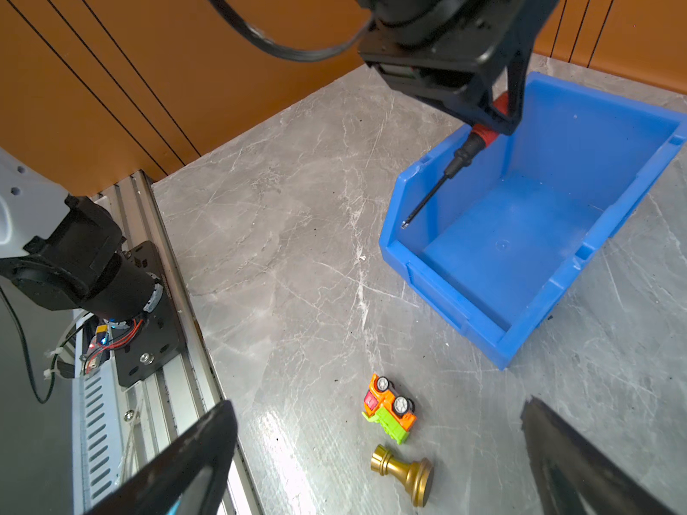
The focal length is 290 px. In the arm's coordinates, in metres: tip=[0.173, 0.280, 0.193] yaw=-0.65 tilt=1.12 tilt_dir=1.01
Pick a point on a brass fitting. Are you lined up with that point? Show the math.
Brass fitting: at (412, 474)
Going straight down, the gripper lands at: (415, 454)
Offset right in the image ≈ -0.001 m
Offset up in the image ≈ -0.013 m
Image right, in the arm's axes = (cos(yaw), sin(yaw)) = (cos(-0.65), sin(-0.65)) = (0.796, -0.605)
Image up, in the arm's axes = (-sin(yaw), cos(yaw)) = (0.605, 0.796)
Move = offset right · image right + offset up · image up = -0.001 · (0.796, -0.605) + (-0.013) · (0.605, 0.796) = (-0.009, -0.010) m
New position = tip + move = (0.173, 0.280) + (-0.009, -0.010) = (0.164, 0.270) m
Length of the move = √((-0.009)² + (-0.010)²) = 0.013 m
Lined up (within 0.02 m)? 0.013 < 0.02, so yes
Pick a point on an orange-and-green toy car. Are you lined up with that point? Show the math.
Orange-and-green toy car: at (390, 408)
Going straight down, the gripper lands at: (415, 454)
Offset right in the image ≈ -0.017 m
Offset up in the image ≈ 0.027 m
Image right, in the arm's axes = (cos(yaw), sin(yaw)) = (cos(-0.65), sin(-0.65)) = (0.796, -0.605)
Image up, in the arm's axes = (-sin(yaw), cos(yaw)) = (0.605, 0.796)
Move = offset right · image right + offset up · image up = -0.017 · (0.796, -0.605) + 0.027 · (0.605, 0.796) = (0.003, 0.032) m
New position = tip + move = (0.173, 0.280) + (0.003, 0.032) = (0.176, 0.312) m
Length of the move = √(0.003² + 0.032²) = 0.032 m
Lined up (within 0.02 m)? 0.032 ≥ 0.02, so no
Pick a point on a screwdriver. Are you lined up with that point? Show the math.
Screwdriver: at (481, 136)
Going straight down, the gripper lands at: (415, 454)
Offset right in the image ≈ 0.070 m
Offset up in the image ≈ 0.162 m
Image right, in the arm's axes = (cos(yaw), sin(yaw)) = (cos(-0.65), sin(-0.65)) = (0.796, -0.605)
Image up, in the arm's axes = (-sin(yaw), cos(yaw)) = (0.605, 0.796)
Move = offset right · image right + offset up · image up = 0.070 · (0.796, -0.605) + 0.162 · (0.605, 0.796) = (0.154, 0.087) m
New position = tip + move = (0.173, 0.280) + (0.154, 0.087) = (0.327, 0.367) m
Length of the move = √(0.154² + 0.087²) = 0.177 m
Lined up (within 0.02 m)? 0.177 ≥ 0.02, so no
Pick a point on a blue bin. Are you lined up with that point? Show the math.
Blue bin: at (496, 247)
Going straight down, the gripper lands at: (415, 454)
Offset right in the image ≈ 0.105 m
Offset up in the image ≈ 0.180 m
Image right, in the arm's axes = (cos(yaw), sin(yaw)) = (cos(-0.65), sin(-0.65)) = (0.796, -0.605)
Image up, in the arm's axes = (-sin(yaw), cos(yaw)) = (0.605, 0.796)
Move = offset right · image right + offset up · image up = 0.105 · (0.796, -0.605) + 0.180 · (0.605, 0.796) = (0.192, 0.080) m
New position = tip + move = (0.173, 0.280) + (0.192, 0.080) = (0.365, 0.360) m
Length of the move = √(0.192² + 0.080²) = 0.208 m
Lined up (within 0.02 m)? 0.208 ≥ 0.02, so no
